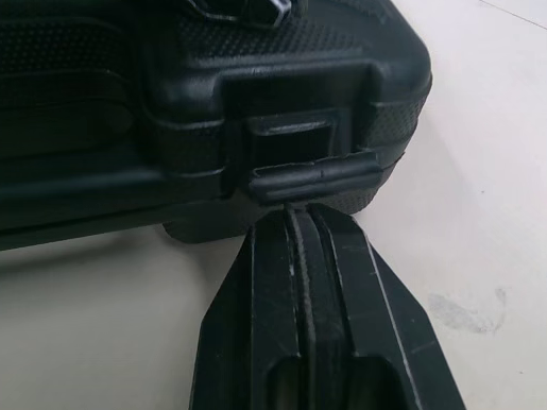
camera depth of the latch @ [306, 170] (m) = 0.083
viewer distance to the spot at [231, 163] (m) = 0.081
the spot at [447, 293] compared to the spot at [315, 269], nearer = spot at [315, 269]
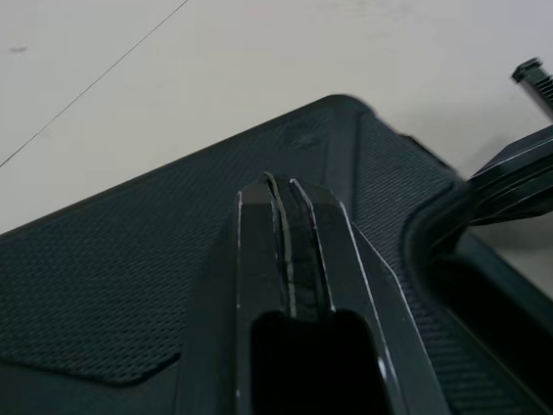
camera depth of the textured lid @ [106, 279] (m) = 0.096
viewer distance to the spot at [119, 398] (m) = 0.075
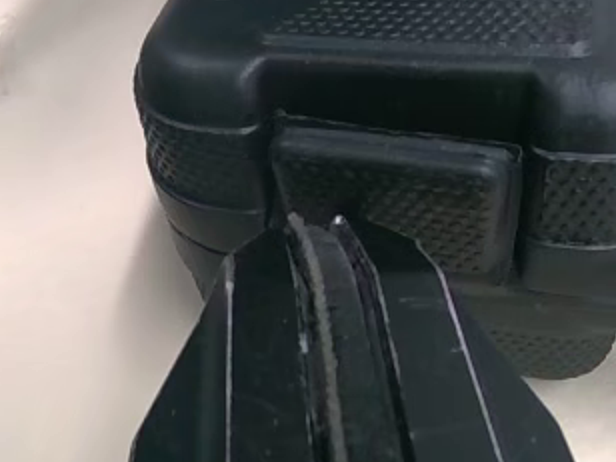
camera depth of the spot at [423, 243] (m) = 0.111
viewer distance to the latch @ [399, 193] (m) = 0.106
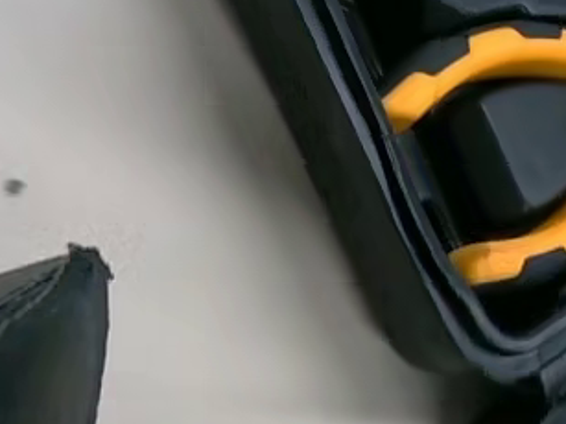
camera depth of the spot at [211, 26] (m) = 0.123
viewer distance to the spot at [509, 277] (m) = 0.118
